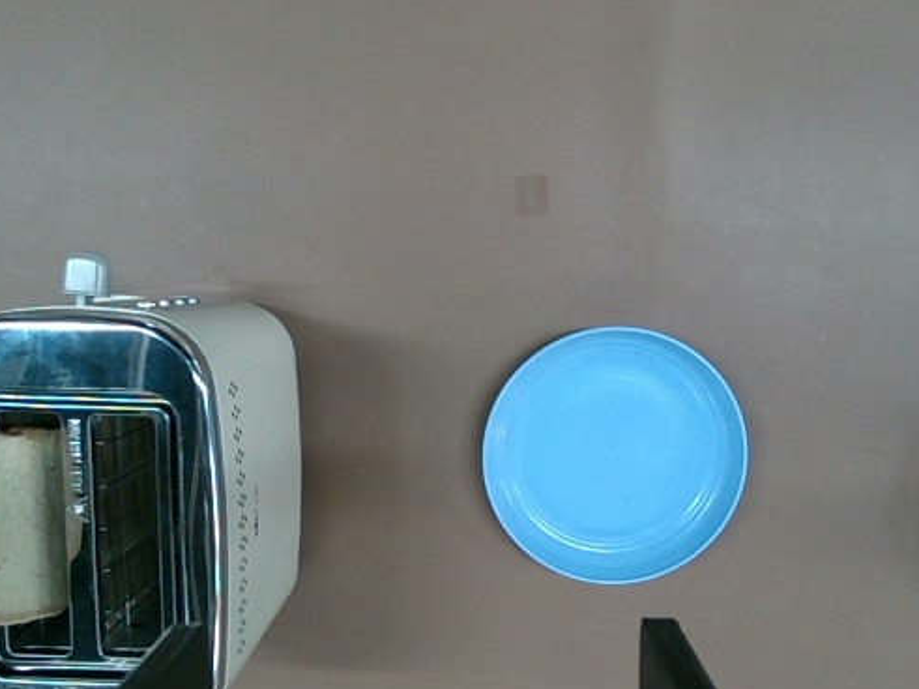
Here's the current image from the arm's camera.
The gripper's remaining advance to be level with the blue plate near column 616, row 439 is 396 mm.
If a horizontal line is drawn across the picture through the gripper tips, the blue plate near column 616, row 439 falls above it.
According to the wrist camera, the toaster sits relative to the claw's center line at 27 mm up.
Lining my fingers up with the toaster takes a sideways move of 152 mm to the left.
